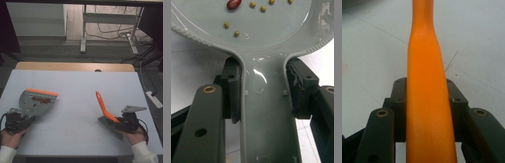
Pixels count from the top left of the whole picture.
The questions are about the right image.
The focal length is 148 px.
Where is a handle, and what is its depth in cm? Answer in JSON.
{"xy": [425, 68], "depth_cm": 8.8}
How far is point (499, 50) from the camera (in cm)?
17.6
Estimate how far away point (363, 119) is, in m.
0.176
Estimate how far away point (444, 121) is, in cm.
7.1
